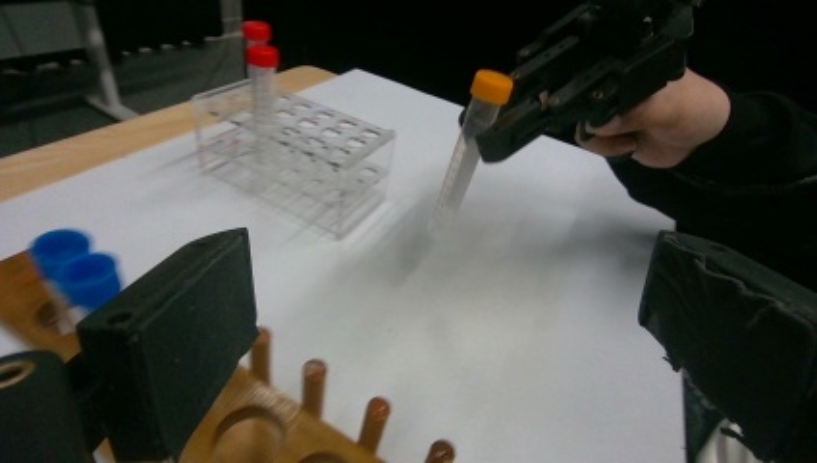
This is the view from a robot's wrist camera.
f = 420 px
Query: How wide is the orange cap at pixel (492,87) where the fingers would close on it?
Result: about 0.019 metres
